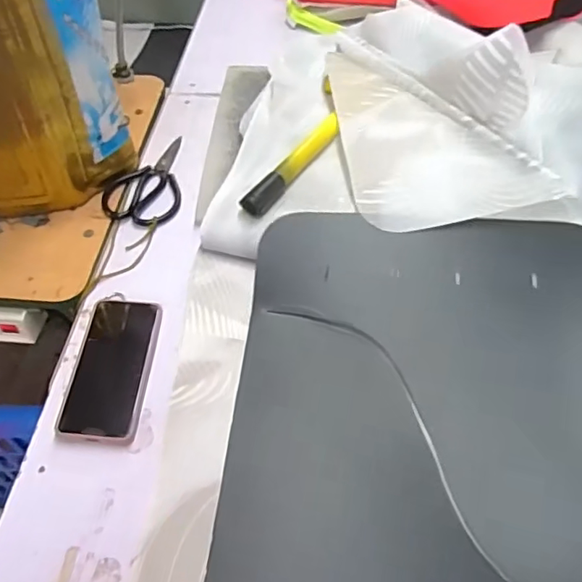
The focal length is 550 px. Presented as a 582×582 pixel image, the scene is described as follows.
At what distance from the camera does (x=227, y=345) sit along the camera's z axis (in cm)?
59.0

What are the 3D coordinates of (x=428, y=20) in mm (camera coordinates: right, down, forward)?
(188, -377, 767)

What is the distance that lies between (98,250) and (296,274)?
25.3 centimetres

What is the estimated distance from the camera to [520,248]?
60.3 centimetres

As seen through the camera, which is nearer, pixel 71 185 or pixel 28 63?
pixel 28 63

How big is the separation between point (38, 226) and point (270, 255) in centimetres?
31.2

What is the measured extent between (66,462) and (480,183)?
1.721 ft

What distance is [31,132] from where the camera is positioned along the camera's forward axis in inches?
23.75

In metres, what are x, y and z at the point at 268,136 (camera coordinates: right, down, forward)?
(-0.034, -0.216, 0.757)

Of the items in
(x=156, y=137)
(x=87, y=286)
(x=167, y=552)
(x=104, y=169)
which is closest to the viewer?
(x=167, y=552)

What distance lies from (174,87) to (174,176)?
225 millimetres

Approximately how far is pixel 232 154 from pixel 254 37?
1.245ft

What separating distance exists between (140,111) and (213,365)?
465 mm

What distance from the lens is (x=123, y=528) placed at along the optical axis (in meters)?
0.48

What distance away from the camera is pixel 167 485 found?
19.62 inches

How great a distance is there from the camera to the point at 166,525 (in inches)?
18.84

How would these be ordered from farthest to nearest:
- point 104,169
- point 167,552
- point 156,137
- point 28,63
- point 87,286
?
1. point 156,137
2. point 104,169
3. point 87,286
4. point 28,63
5. point 167,552

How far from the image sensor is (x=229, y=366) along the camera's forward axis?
22.70 inches

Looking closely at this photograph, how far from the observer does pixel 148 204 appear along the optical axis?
71.6 cm

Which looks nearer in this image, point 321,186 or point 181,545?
point 181,545

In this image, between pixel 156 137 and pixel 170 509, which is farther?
pixel 156 137

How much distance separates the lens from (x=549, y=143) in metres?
0.67

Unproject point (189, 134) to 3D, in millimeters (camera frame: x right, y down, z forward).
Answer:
(-155, -236, 808)
